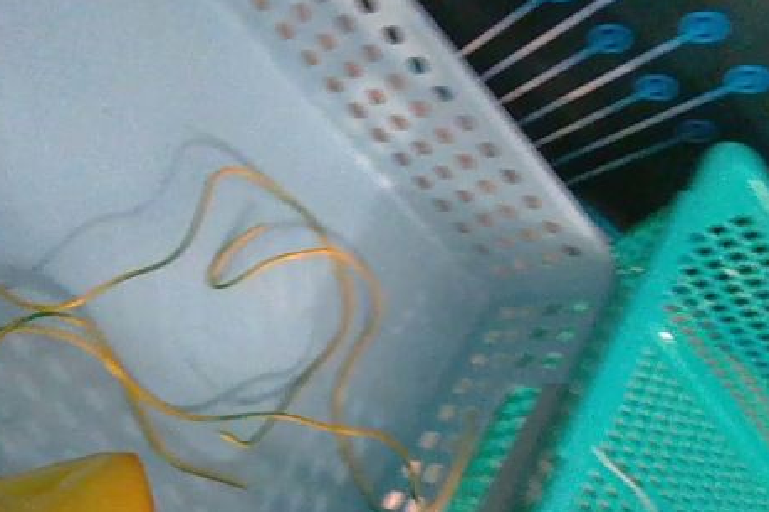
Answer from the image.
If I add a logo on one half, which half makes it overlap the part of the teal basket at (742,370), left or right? right
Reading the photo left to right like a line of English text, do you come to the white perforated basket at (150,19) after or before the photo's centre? before
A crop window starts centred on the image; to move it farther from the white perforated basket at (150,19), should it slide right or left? right
